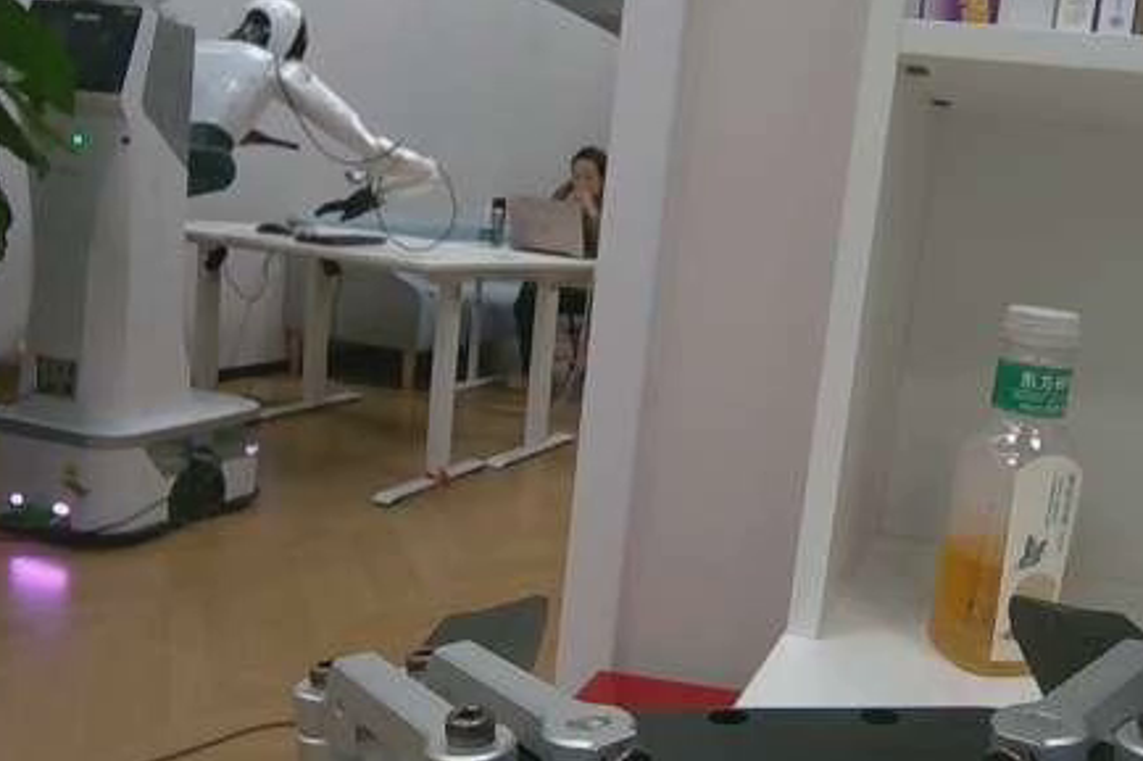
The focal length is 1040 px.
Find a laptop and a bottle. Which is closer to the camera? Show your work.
Laptop: at (541, 222), depth ≈ 443.9 cm
Bottle: at (1020, 472), depth ≈ 55.0 cm
Comparison: 55.0 < 443.9
Closer to the camera: bottle
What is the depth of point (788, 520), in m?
0.859
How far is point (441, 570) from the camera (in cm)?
264.0
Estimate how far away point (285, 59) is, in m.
2.903
